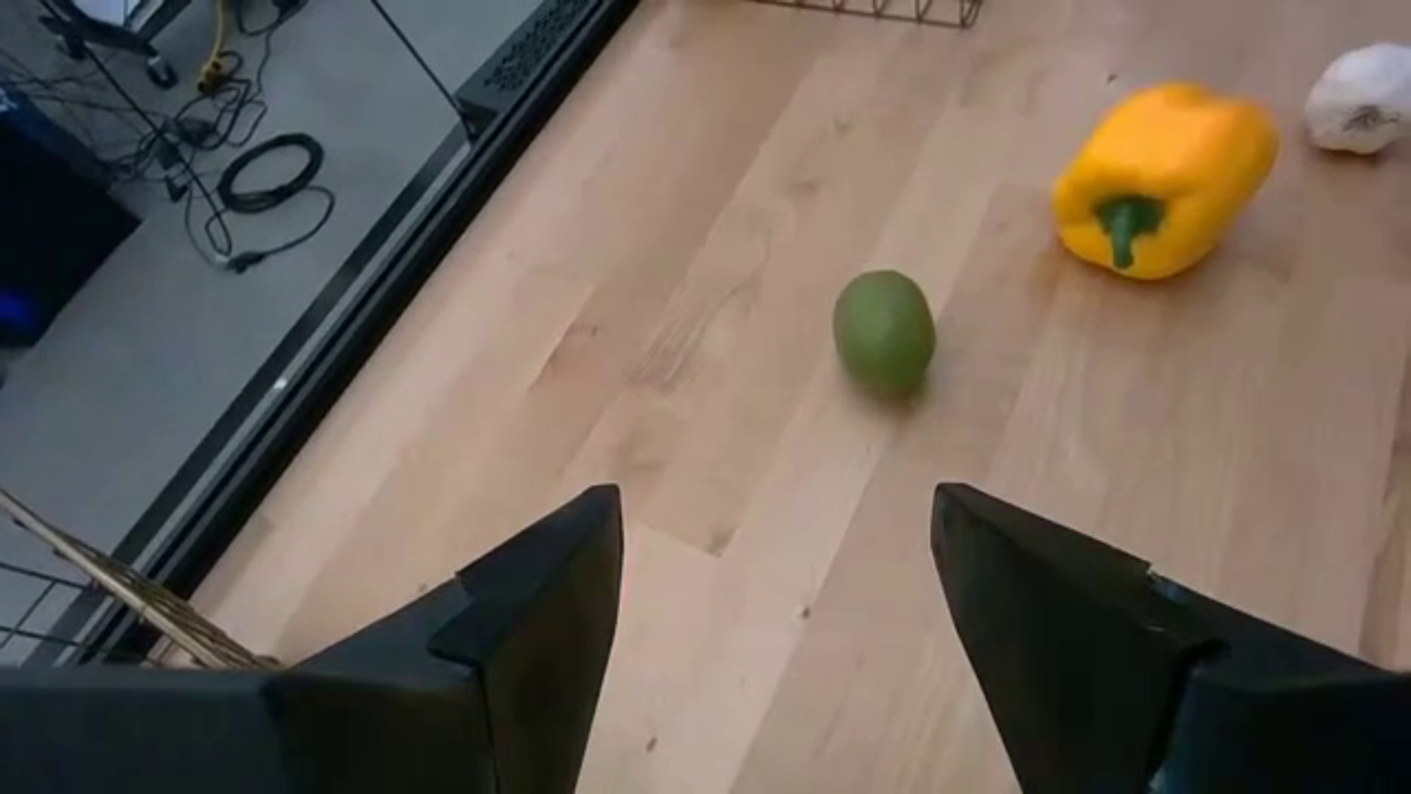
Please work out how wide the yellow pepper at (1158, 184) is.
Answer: 0.070m
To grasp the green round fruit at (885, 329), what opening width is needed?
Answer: 0.044m
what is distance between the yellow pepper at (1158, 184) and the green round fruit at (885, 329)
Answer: 0.126m
